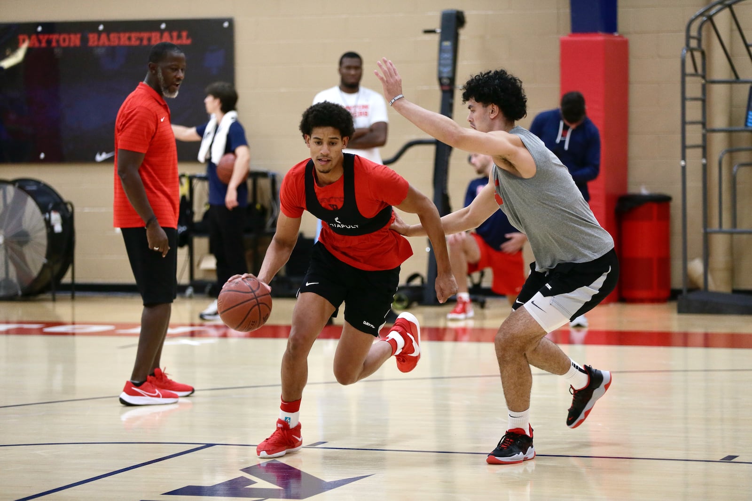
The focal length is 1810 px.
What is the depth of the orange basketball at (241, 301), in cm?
669.9
